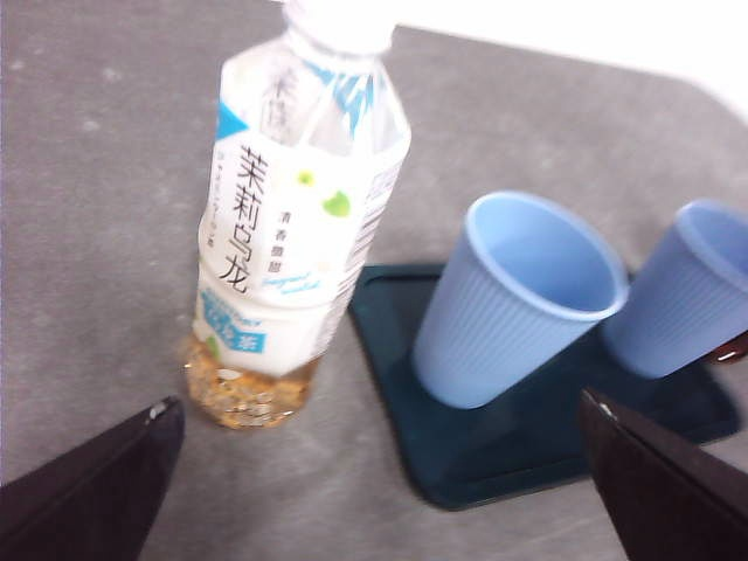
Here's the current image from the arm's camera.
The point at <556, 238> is 95 mm above the table.
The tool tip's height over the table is 147 mm.
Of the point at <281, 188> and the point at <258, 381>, the point at <258, 381> is lower.
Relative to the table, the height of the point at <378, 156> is 165 mm.
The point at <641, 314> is 45 mm above the table.
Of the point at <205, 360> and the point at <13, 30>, the point at <13, 30> is lower.
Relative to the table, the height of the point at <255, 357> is 64 mm.
